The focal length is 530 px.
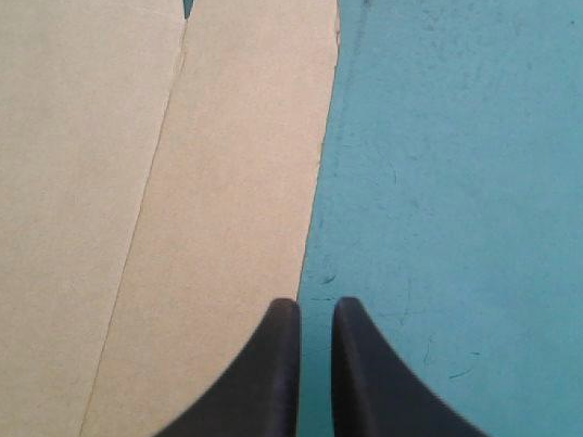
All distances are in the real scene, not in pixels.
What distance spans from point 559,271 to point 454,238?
0.06 m

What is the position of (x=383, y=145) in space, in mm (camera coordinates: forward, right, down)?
(324, 56, -44)

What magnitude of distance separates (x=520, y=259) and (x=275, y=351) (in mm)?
251

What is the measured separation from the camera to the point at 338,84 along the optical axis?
334mm

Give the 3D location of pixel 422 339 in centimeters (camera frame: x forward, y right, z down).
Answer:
(29.8, 7.3, 6.7)

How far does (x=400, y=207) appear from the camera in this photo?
315mm

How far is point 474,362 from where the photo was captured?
0.968ft

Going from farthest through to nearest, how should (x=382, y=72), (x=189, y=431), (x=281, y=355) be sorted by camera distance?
(x=382, y=72) > (x=281, y=355) > (x=189, y=431)

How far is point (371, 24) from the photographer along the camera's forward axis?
1.124 ft

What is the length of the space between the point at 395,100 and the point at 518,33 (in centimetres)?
9.3

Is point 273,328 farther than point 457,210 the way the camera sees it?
No

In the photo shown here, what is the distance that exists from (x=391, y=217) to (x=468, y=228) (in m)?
0.04

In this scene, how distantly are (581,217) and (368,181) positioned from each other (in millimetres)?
125

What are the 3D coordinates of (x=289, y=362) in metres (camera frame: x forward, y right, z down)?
(0.093, 0.000, 0.025)

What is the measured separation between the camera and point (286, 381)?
87mm

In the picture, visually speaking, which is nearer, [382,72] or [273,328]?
[273,328]

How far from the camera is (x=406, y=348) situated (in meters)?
0.30

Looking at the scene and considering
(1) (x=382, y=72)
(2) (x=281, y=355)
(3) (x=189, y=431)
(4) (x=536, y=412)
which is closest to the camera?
(3) (x=189, y=431)

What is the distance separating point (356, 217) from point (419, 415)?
0.793ft

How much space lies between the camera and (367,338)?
0.10 m

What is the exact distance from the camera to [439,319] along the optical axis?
0.986ft

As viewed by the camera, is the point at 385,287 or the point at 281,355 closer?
the point at 281,355

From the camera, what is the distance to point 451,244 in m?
0.31
